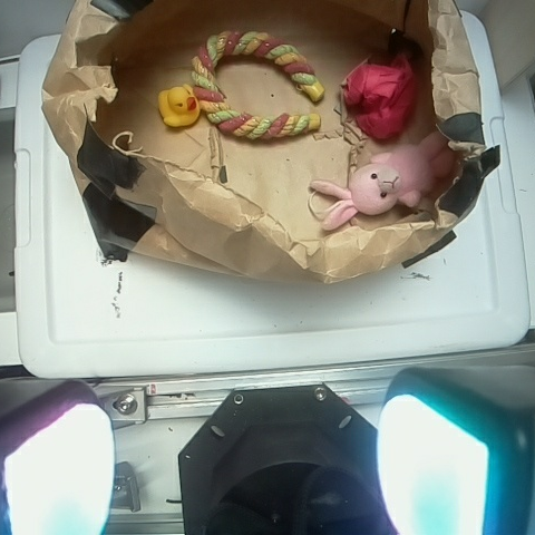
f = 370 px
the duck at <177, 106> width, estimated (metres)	0.032
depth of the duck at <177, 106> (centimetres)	27.5
